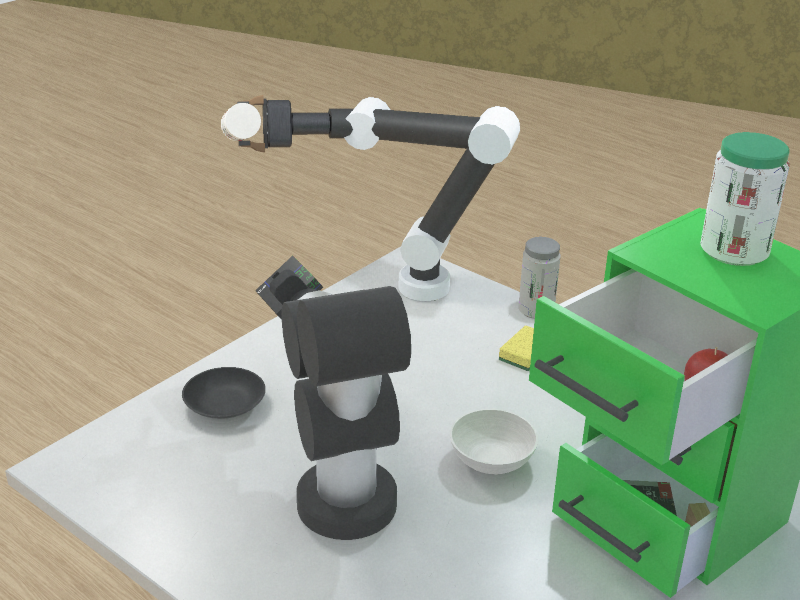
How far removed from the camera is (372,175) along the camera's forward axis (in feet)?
14.150

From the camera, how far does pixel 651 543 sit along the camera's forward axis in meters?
1.420

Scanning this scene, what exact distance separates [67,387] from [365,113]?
1.526 m

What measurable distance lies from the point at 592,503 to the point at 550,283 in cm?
56.0

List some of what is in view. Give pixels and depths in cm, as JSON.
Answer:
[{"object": "bowl", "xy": [493, 440], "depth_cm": 169.6}, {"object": "bottle", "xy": [240, 122], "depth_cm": 190.0}]

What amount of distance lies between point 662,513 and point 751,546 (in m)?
0.204

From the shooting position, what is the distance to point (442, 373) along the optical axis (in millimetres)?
1852

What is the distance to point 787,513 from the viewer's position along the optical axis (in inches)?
60.91

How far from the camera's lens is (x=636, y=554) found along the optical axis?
1401 mm

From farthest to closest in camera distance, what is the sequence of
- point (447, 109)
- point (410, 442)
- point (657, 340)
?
1. point (447, 109)
2. point (410, 442)
3. point (657, 340)

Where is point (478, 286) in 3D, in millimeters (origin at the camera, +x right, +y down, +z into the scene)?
(147, -25, 2090)

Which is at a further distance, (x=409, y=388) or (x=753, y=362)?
(x=409, y=388)

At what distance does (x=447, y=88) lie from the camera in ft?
16.741

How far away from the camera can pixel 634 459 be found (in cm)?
163.7

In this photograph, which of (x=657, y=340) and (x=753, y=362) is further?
(x=657, y=340)

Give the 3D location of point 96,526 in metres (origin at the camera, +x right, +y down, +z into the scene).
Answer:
(-0.418, 0.312, 1.532)

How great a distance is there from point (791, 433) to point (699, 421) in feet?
0.764

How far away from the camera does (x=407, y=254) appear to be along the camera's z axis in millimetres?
2003
